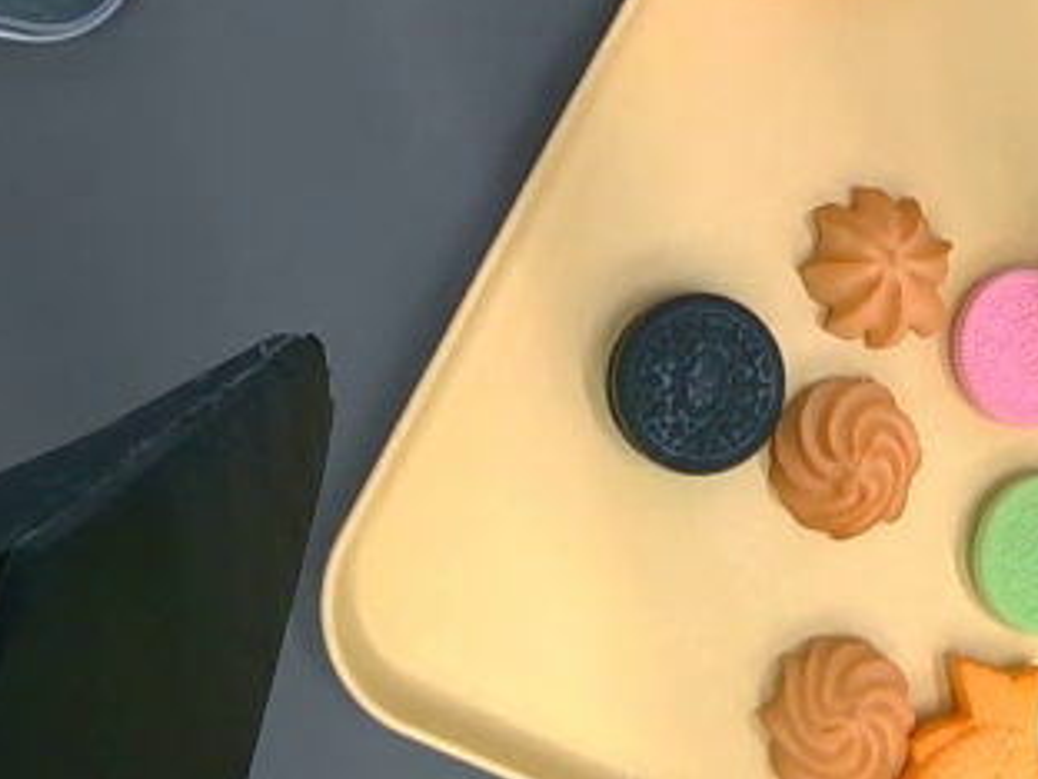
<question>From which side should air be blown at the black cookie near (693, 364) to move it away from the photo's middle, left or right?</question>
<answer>Left.</answer>
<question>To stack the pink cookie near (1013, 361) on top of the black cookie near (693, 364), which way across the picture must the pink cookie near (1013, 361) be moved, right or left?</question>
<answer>Left.</answer>
